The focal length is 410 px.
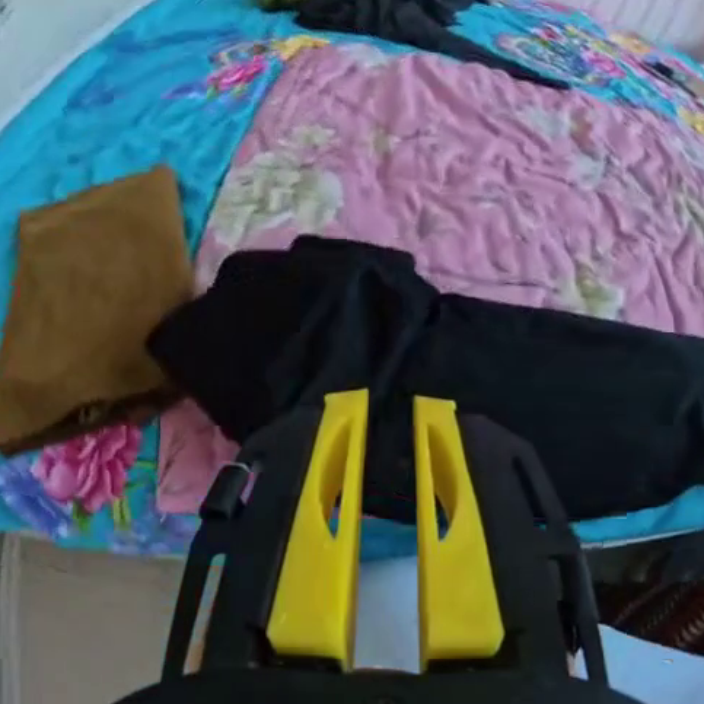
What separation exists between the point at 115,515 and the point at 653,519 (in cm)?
63.9

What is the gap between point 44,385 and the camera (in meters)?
0.38

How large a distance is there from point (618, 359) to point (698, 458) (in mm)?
157

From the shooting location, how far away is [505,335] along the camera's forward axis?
0.43 m

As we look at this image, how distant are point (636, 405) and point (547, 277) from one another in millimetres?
203

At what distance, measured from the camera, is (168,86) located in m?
0.73

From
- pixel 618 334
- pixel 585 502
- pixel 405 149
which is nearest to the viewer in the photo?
pixel 585 502

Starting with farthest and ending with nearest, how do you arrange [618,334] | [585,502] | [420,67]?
[420,67], [618,334], [585,502]

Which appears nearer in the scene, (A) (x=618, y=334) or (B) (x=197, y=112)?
(A) (x=618, y=334)

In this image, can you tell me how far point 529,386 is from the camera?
0.40 meters

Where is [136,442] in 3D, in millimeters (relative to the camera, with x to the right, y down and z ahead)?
(-229, 89, 395)

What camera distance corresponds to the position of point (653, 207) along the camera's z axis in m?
0.61

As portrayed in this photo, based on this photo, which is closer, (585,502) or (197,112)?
(585,502)

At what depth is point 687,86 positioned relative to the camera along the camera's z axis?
99.6cm

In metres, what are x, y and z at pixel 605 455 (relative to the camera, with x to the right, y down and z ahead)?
(0.255, 0.101, 0.354)

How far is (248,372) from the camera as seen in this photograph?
0.37 metres

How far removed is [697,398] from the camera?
0.38m

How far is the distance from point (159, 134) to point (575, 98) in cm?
87.8

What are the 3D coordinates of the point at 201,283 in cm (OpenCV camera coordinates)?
(-17.9, -8.3, 47.3)

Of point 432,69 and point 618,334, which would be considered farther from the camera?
point 432,69

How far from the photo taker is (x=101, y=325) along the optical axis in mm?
420

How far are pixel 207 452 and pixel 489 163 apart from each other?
0.58 m

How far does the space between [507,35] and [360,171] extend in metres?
0.89
